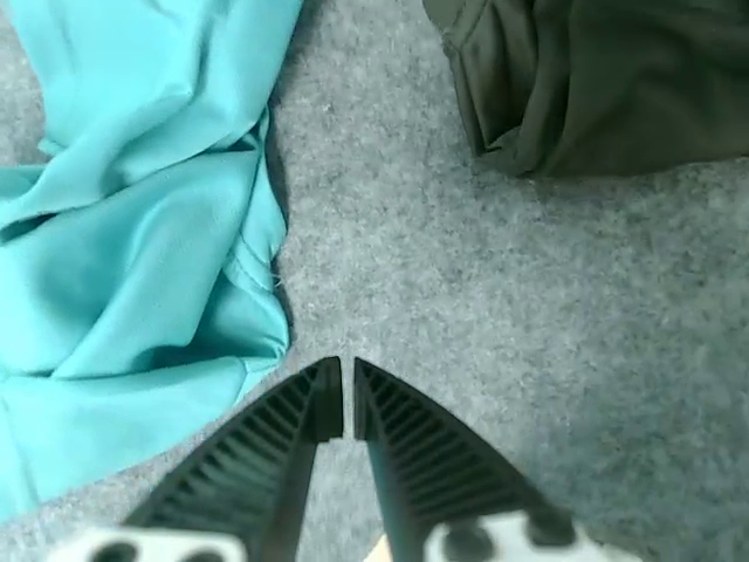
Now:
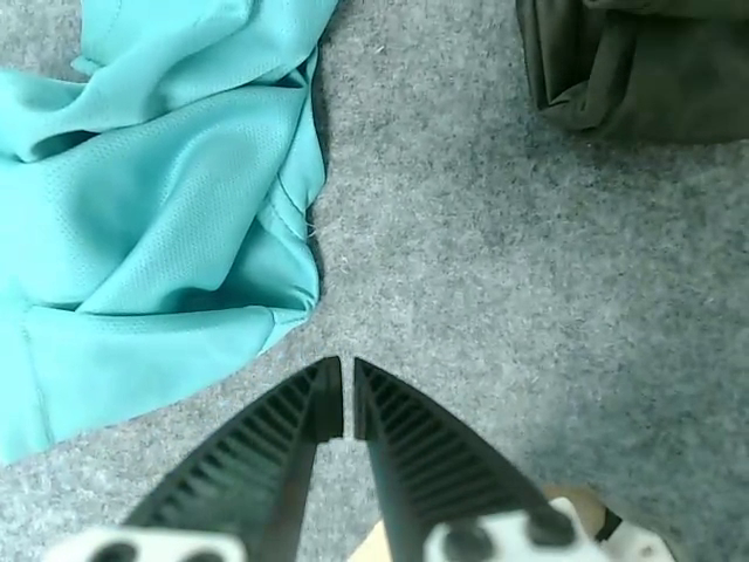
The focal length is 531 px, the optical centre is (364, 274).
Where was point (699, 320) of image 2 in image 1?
[657, 341]
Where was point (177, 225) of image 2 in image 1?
[142, 289]
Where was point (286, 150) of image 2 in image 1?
[245, 208]
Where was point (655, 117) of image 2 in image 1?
[590, 153]
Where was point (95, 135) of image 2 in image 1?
[55, 215]
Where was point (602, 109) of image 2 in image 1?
[538, 149]
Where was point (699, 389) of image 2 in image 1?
[665, 408]
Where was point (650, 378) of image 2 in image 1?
[615, 400]
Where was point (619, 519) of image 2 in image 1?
hidden
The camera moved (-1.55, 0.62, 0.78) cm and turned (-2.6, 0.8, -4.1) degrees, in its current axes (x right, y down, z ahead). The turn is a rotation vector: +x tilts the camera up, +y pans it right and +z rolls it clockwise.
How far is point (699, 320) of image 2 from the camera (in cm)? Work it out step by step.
Same point in image 1: (657, 341)
Lens distortion: small
Without the rotation = (657, 341) rotated by (2.6, -0.8, 4.1) degrees = (641, 336)
Parallax in x = 641 − 699 = -58 px
Pixels from centre = 641 − 364 = 277 px
Depth = (focal length × move right − pixels from centre × move ahead) / parallax = (531 × (-1.55) − 277 × 0.78) / (-58) = (-823.05 − 216.06) / (-58) = -1039.11 / (-58) = 17.9 cm
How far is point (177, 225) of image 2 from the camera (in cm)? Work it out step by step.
Same point in image 1: (142, 289)
Lens distortion: small
Without the rotation = (142, 289) rotated by (2.6, -0.8, 4.1) degrees = (134, 249)
Parallax in x = 134 − 177 = -43 px
Pixels from centre = 134 − 364 = -230 px
Depth = (focal length × move right − pixels from centre × move ahead) / parallax = (531 × (-1.55) − (-230) × 0.78) / (-43) = (-823.05 − (-179.4)) / (-43) = -643.65 / (-43) = 15.0 cm
